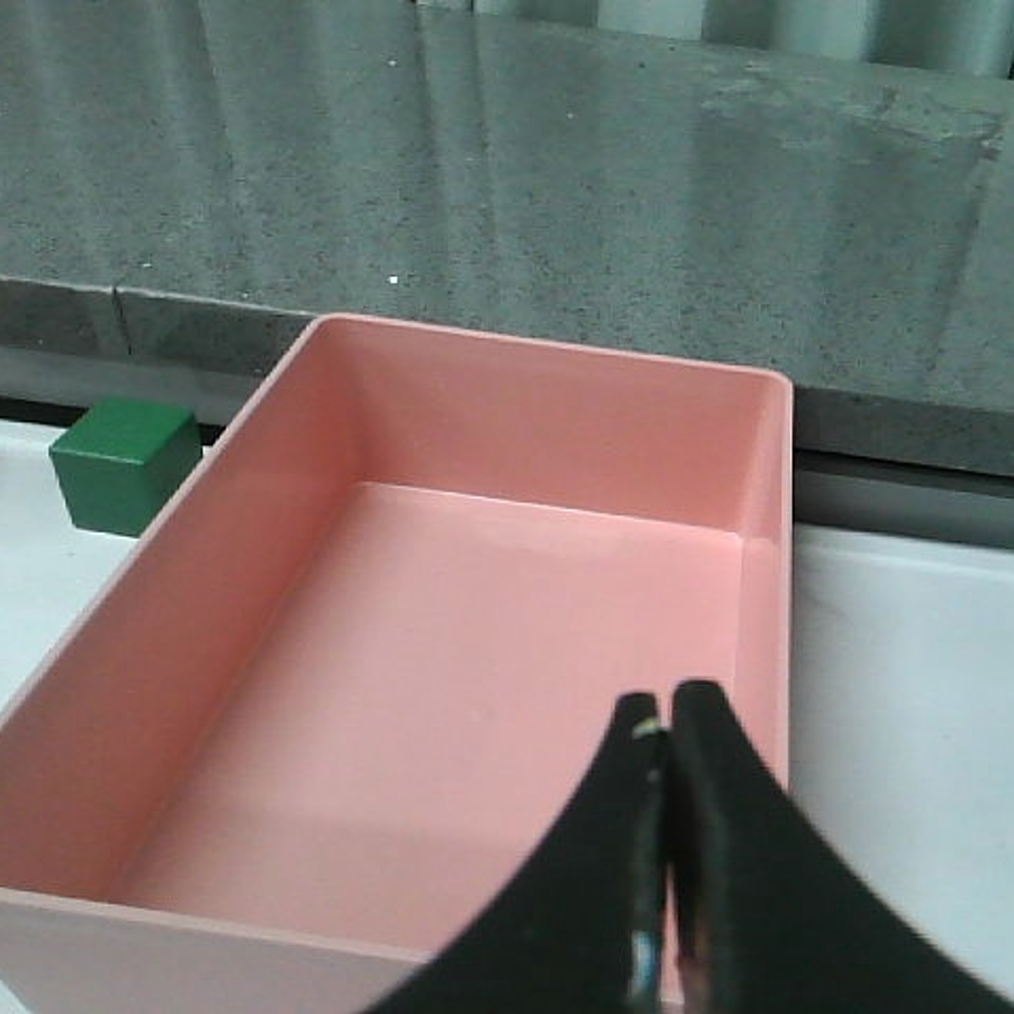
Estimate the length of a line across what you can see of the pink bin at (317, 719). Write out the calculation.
True span: about 24.1 cm
Edges: (45, 664), (786, 664)
Span in pixels = 786 - 45 = 741 px
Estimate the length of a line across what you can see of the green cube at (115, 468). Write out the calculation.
True span: about 7.2 cm
Edges: (70, 514), (176, 408)
Span in pixels = sqrt((176 - 70)^2 + (514 - 408)^2) = 150 px
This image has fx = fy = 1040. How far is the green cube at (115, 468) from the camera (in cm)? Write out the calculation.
Distance = focal length * true span / span in pixels = 1040 * 7.2 / 150 = 49.9 cm
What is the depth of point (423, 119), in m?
0.770
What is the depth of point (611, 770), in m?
0.093
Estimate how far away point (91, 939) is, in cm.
27.9
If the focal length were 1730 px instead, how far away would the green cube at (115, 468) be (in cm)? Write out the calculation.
Distance = focal length * true span / span in pixels = 1730 * 7.2 / 150 = 83.0 cm
